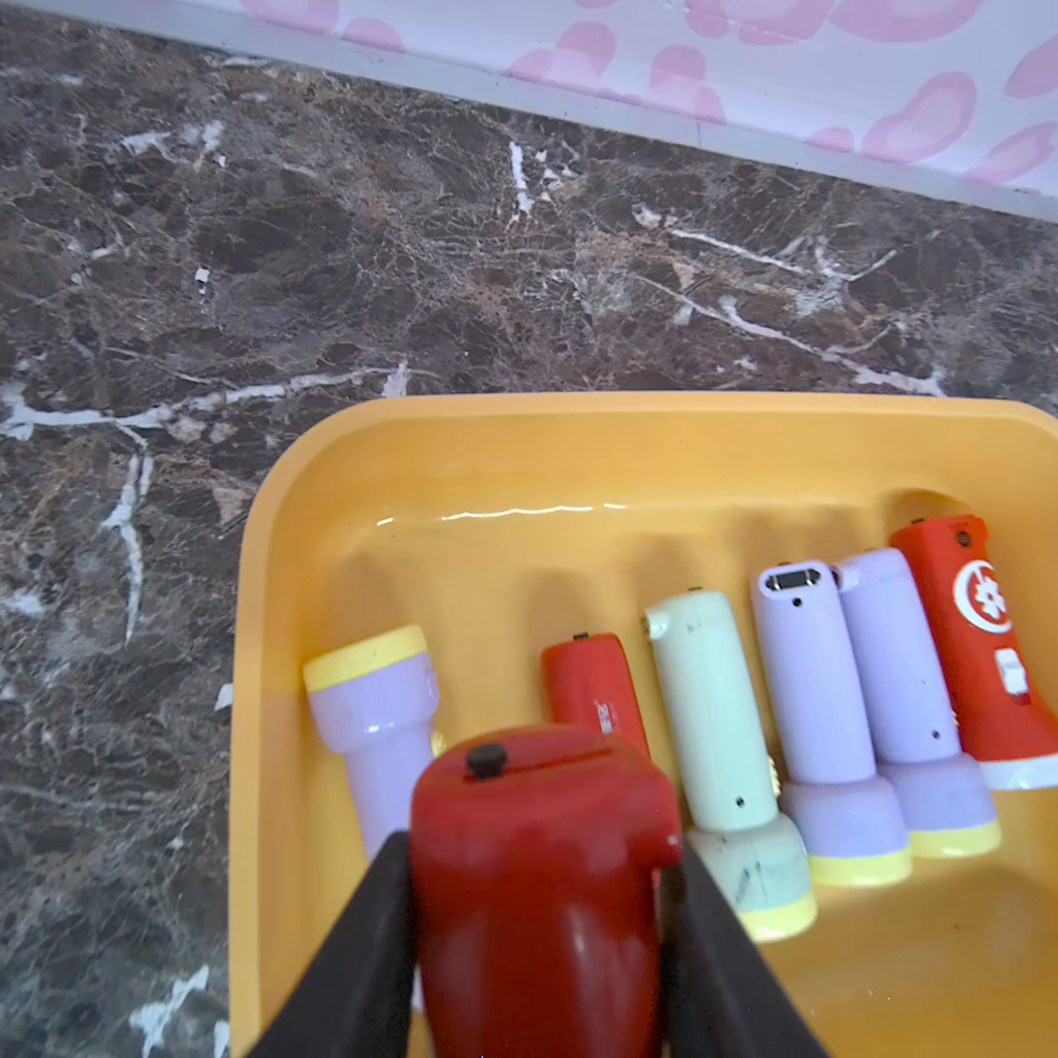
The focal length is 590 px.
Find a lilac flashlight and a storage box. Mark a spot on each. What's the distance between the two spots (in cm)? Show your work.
Lilac flashlight: pixel (935, 777), depth ~ 24.3 cm
Storage box: pixel (495, 519), depth ~ 26.5 cm
Gap across the image ~ 20.7 cm
Depth gap = 26.5 - 24.3 = 2.2 cm
Distance = sqrt(gap across the image**2 + depth gap**2) = sqrt(20.7**2 + 2.2**2) = 20.8 cm
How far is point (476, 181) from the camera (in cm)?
30.5
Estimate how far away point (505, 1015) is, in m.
0.067
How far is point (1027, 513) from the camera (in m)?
0.276
